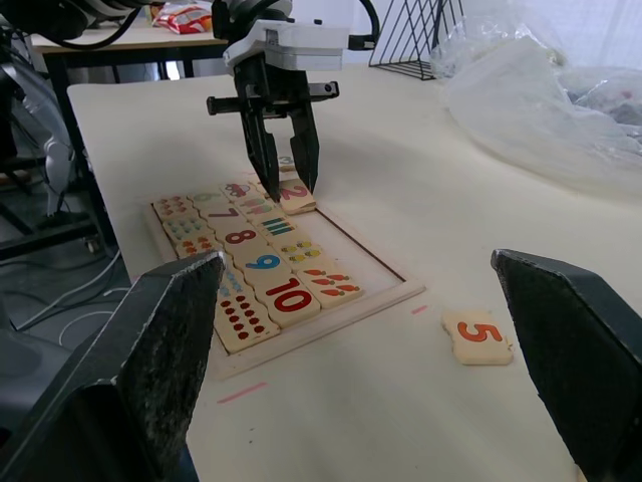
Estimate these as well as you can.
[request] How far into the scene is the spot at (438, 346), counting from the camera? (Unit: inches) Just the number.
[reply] 8.1
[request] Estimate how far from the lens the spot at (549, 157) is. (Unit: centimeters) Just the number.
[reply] 38.1
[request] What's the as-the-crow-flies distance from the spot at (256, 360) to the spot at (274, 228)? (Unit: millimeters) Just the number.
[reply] 118
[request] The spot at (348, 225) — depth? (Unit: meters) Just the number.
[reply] 0.306
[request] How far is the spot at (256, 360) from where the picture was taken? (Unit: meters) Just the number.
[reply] 0.193
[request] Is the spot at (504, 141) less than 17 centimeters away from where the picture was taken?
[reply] No
